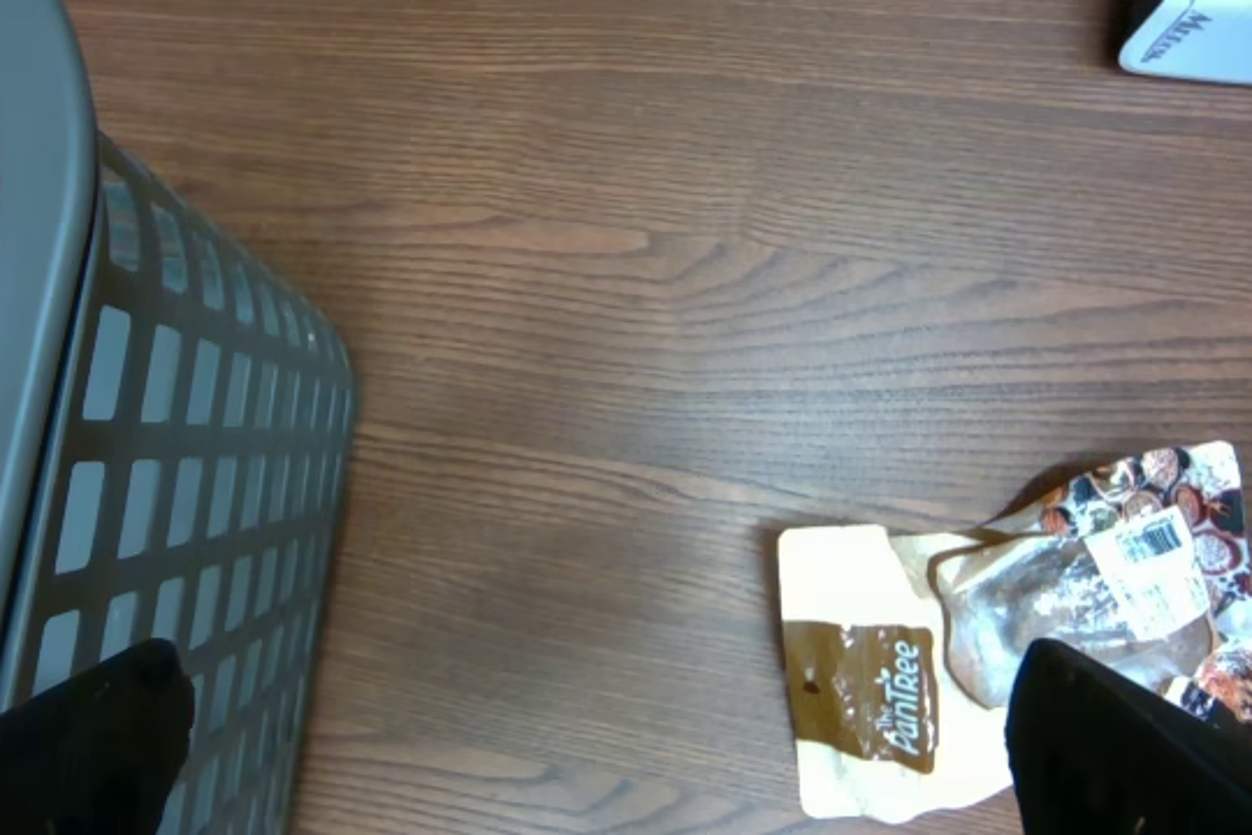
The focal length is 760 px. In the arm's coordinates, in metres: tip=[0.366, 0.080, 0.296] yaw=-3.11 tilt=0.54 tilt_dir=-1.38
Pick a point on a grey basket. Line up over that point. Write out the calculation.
Grey basket: at (82, 369)
Spot straight below the gripper: (614, 528)
Error right in the picture ≈ -0.106 m
Error up in the picture ≈ 0.048 m
Picture right, in the arm's axes = (cos(yaw), sin(yaw)) = (cos(-3.11), sin(-3.11)) = (-1.000, -0.032)
Picture up, in the arm's axes = (-sin(yaw), cos(yaw)) = (0.032, -1.000)
Move = error right × picture right + error up × picture up = -0.106 × (-1.000, -0.032) + 0.048 × (0.032, -1.000) = (0.108, -0.045) m
Target = tip + move = (0.366, 0.080) + (0.108, -0.045) = (0.474, 0.035) m
Distance to move = √(0.108² + (-0.045)²) = 0.117 m
Lined up to begin with (within 0.02 m)? 0.117 ≥ 0.02, so no
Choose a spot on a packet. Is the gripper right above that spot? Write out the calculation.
Packet: at (1107, 571)
Spot straight below the gripper: (614, 528)
Error right in the picture ≈ 0.222 m
Error up in the picture ≈ -0.014 m
Picture right, in the arm's axes = (cos(yaw), sin(yaw)) = (cos(-3.11), sin(-3.11)) = (-1.000, -0.032)
Picture up, in the arm's axes = (-sin(yaw), cos(yaw)) = (0.032, -1.000)
Move = error right × picture right + error up × picture up = 0.222 × (-1.000, -0.032) + (-0.014) × (0.032, -1.000) = (-0.222, 0.007) m
Target = tip + move = (0.366, 0.080) + (-0.222, 0.007) = (0.144, 0.087) m
Distance to move = √((-0.222)² + 0.007²) = 0.222 m
Lined up (within 0.02 m)? 0.222 ≥ 0.02, so no
